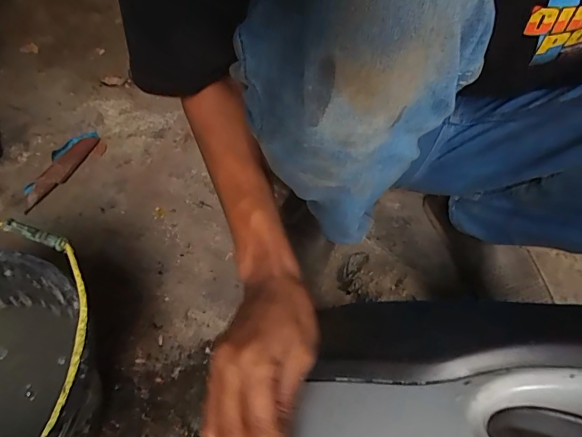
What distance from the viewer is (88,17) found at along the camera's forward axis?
3.340ft

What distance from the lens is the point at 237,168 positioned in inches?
15.28

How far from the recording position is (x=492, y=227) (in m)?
0.500

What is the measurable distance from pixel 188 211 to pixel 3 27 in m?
0.779

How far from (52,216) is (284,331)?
566 mm

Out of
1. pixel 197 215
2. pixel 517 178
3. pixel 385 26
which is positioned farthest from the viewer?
pixel 197 215

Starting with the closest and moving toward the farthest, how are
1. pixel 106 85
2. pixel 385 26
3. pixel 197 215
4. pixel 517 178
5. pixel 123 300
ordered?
1. pixel 385 26
2. pixel 517 178
3. pixel 123 300
4. pixel 197 215
5. pixel 106 85

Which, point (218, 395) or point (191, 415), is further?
point (191, 415)

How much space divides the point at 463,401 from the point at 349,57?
9.18 inches

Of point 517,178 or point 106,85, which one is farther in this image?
point 106,85

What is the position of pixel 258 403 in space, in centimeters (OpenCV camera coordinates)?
(-2.2, 12.3, 26.7)

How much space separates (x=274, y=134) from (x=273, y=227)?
0.147 meters

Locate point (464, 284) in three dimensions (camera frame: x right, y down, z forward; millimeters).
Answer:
(239, 91, 574)

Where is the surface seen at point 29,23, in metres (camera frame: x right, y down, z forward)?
(-0.671, -0.499, 0.996)

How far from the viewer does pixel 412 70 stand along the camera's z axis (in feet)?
0.598

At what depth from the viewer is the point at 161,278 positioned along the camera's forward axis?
24.44 inches

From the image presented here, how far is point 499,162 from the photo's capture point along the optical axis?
0.435m

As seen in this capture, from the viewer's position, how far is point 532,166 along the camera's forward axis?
402 millimetres

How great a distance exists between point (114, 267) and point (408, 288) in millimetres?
455

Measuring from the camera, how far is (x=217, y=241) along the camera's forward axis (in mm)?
669

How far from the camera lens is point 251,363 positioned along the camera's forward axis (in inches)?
10.85

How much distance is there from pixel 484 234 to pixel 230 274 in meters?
0.360

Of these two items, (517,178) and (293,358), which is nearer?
(293,358)
